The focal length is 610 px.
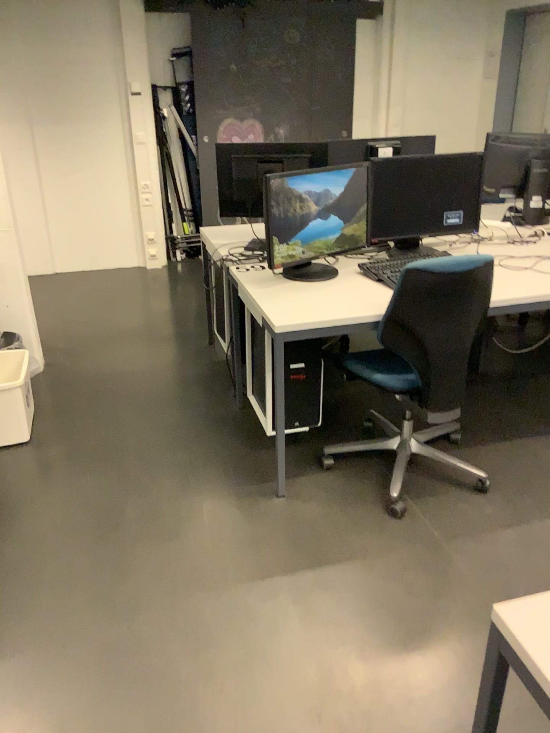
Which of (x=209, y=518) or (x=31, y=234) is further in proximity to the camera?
(x=31, y=234)

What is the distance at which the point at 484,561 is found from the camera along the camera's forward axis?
2.06 m

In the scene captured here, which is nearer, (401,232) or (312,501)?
(312,501)

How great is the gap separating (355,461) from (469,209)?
1283mm

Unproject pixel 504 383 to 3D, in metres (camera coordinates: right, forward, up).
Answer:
(1.24, 3.29, -0.14)

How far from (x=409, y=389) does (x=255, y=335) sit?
710 millimetres

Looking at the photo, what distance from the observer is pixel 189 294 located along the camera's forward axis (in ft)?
15.3

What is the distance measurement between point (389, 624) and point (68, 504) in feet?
4.23

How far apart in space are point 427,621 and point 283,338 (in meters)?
1.01

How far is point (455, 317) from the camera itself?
2102 mm

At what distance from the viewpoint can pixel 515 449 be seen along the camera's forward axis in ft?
8.88

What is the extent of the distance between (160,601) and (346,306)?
1.19 metres

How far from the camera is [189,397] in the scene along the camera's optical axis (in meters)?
3.17

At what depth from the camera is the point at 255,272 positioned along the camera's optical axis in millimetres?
2709

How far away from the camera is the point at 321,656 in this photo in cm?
173

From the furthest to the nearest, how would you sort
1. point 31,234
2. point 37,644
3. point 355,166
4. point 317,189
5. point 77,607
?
point 31,234 > point 355,166 > point 317,189 > point 77,607 > point 37,644

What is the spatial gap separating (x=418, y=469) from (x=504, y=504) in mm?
367

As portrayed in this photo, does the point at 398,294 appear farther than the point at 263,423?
No

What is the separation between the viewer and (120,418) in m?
2.98

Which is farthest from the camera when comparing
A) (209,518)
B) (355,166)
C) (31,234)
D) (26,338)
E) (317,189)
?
(31,234)

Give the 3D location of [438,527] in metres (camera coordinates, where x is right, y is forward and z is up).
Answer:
(0.60, 2.23, -0.62)

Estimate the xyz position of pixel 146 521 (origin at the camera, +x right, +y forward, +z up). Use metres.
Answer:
(-0.48, 2.28, -0.61)

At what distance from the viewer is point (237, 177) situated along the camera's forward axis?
9.98 feet
